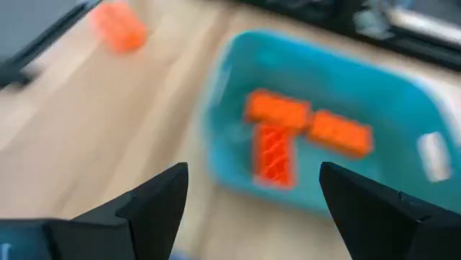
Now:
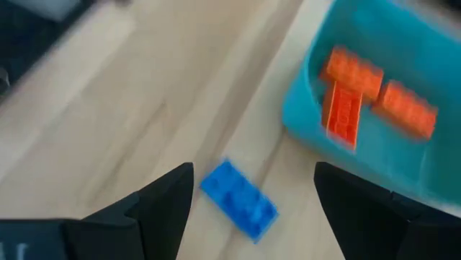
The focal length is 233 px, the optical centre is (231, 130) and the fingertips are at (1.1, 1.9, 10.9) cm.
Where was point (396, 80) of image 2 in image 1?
[324, 108]
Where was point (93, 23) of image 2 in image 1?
out of view
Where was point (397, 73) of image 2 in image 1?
[321, 101]
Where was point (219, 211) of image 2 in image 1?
out of view
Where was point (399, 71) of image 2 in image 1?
[322, 99]
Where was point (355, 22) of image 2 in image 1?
[267, 65]
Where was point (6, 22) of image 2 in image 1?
out of view
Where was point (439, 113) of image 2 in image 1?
[374, 130]
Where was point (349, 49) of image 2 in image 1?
[270, 90]
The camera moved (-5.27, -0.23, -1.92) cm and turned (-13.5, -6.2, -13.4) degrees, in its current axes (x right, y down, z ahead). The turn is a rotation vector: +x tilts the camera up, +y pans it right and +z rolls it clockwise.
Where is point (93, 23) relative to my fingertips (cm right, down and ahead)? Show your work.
Same point in image 1: out of view, so can't triangulate
Depth ≈ 22.4 cm
Right of the camera ≈ -13.5 cm
Down from the camera ≈ -10.4 cm
From the fingertips = (right, down, depth) − fingertips = (-13.5, -10.4, 22.4) − (1.1, 1.9, 10.9) = (-14.6, -12.3, 11.5) cm
If I closed now, would that point be between the fingertips? no
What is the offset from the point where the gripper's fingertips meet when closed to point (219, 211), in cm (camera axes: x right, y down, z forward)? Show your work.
Same point in image 1: out of view, so can't triangulate
Depth ≈ 19.6 cm
Right of the camera = (x − centre x) × depth ÷ focal length = (219 − 231) × 19.6 ÷ 233 = -1.0 cm
Down from the camera = (y − centre y) × depth ÷ focal length = (211 − 130) × 19.6 ÷ 233 = 6.8 cm
From the fingertips = (right, down, depth) − fingertips = (-1.0, 6.8, 19.6) − (1.1, 1.9, 10.9) = (-2.1, 4.9, 8.7) cm
If I closed now, would that point be between the fingertips? no
